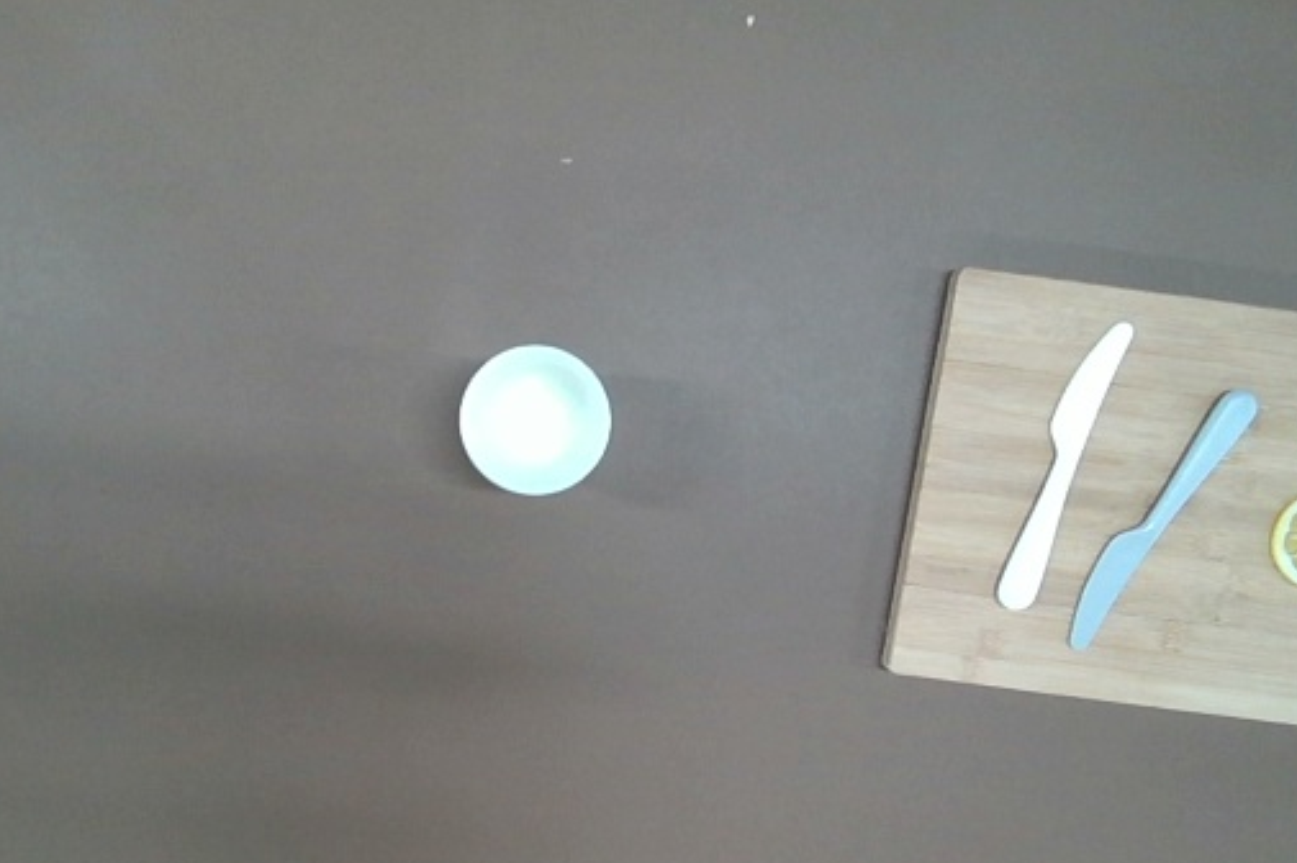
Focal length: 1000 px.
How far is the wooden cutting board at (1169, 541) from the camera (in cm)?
58.6
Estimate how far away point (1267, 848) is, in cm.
62.7
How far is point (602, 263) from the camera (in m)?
0.574
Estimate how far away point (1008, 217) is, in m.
0.567
